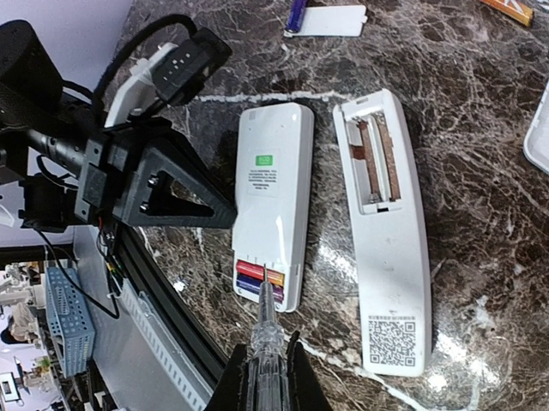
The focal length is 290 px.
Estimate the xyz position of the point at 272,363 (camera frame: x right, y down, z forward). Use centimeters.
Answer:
(0.2, 4.5, 7.7)

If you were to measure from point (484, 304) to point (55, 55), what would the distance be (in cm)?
68.8

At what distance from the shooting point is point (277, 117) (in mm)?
181

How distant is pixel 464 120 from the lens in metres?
0.122

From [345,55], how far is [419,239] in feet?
0.397

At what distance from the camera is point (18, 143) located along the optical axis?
0.185 m

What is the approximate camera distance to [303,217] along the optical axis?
0.594ft

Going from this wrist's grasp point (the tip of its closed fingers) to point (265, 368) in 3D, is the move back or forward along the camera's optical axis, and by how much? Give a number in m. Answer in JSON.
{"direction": "back", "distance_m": 0.019}

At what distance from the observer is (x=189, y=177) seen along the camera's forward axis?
187mm

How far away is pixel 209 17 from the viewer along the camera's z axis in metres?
0.261

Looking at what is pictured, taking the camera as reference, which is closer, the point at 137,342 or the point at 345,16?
the point at 345,16

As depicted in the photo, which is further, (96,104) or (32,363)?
(32,363)

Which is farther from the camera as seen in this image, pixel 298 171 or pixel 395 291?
pixel 298 171

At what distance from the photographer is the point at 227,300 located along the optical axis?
24.2 centimetres

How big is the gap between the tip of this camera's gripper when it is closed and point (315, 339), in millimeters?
103

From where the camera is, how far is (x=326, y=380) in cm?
17.6

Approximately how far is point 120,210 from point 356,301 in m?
0.169

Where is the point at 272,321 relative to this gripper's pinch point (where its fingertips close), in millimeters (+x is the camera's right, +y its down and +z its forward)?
(2, -9, 10)

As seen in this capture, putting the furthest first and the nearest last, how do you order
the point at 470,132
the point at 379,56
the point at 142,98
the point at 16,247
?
the point at 16,247, the point at 142,98, the point at 379,56, the point at 470,132

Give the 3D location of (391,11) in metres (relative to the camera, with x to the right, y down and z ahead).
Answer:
(0.077, -0.120, 0.142)

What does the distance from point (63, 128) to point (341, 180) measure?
198 millimetres

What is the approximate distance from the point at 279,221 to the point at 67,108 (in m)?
0.180

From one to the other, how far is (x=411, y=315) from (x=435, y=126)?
97mm

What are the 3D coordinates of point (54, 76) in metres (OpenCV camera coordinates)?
(-0.143, -0.088, 0.150)

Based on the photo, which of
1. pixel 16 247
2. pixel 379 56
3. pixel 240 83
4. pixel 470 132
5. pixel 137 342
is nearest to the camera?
pixel 470 132

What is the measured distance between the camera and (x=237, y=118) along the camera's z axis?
232 millimetres

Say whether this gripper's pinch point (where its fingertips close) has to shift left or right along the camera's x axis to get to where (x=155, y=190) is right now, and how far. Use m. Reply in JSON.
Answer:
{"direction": "left", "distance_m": 0.077}
